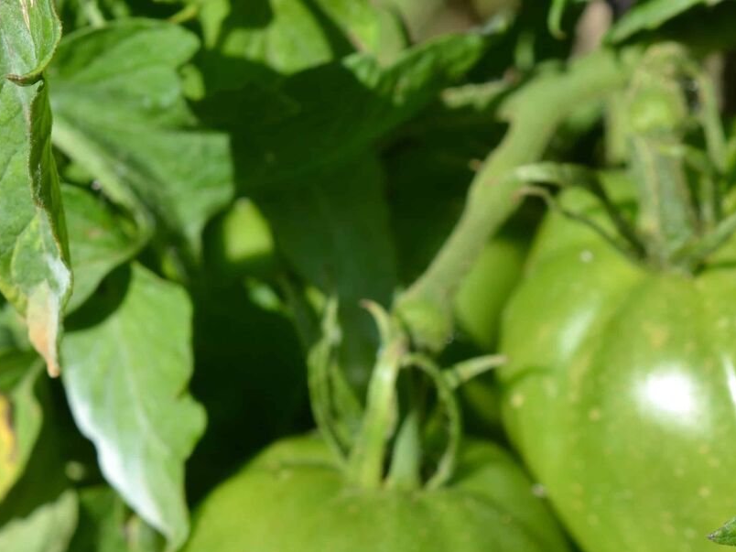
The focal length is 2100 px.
Operator: How far does the surface at x=126, y=362 sit from the plant stem @ x=503, y=183?
Robot: 66 mm
Operator: Work out which of the plant stem @ x=503, y=183 and the surface at x=27, y=29 is closer to the camera.
Robot: the surface at x=27, y=29
Operator: How far from the camera would you say the surface at x=126, y=362 is?
Robot: 322 mm
Operator: What's the depth of the surface at x=679, y=47 in this frame?
Robot: 344 mm
Operator: Estimate the camera's range to the surface at x=720, y=340.
Robot: 317 mm
